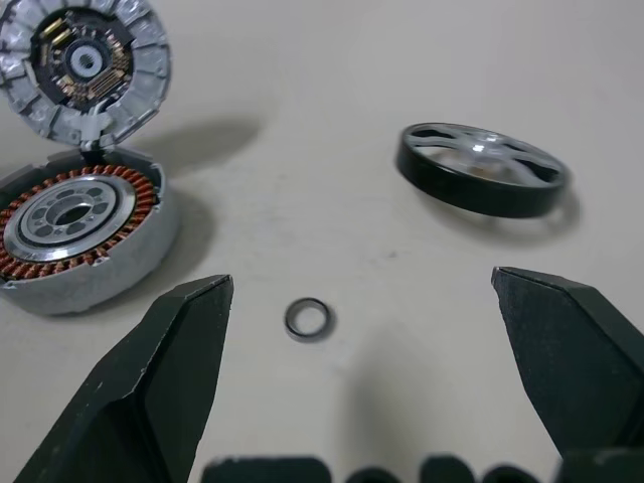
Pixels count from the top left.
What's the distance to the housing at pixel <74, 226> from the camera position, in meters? roughly 0.171 meters
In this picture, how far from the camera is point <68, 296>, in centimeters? roughly 16.0 centimeters
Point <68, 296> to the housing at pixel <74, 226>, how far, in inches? roughly 1.2 inches
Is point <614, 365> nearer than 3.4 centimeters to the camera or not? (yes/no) no
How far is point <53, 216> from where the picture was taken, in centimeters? roughly 17.8 centimeters
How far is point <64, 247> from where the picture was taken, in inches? roughly 6.4 inches
